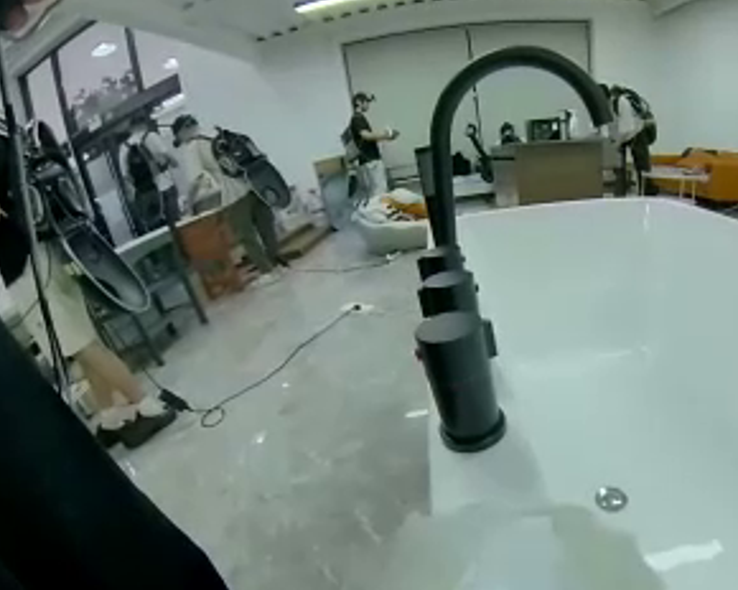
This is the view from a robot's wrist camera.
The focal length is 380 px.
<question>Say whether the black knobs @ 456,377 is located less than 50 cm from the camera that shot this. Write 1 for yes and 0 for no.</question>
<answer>1</answer>
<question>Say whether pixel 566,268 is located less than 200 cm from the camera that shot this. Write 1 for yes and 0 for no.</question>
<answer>1</answer>
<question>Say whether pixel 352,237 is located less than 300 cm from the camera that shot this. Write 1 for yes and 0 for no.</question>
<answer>0</answer>
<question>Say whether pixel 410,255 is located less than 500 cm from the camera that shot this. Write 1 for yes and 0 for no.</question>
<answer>1</answer>
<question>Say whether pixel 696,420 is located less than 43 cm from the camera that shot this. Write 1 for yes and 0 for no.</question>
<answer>0</answer>
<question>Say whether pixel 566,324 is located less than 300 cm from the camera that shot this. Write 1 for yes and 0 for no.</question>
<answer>1</answer>
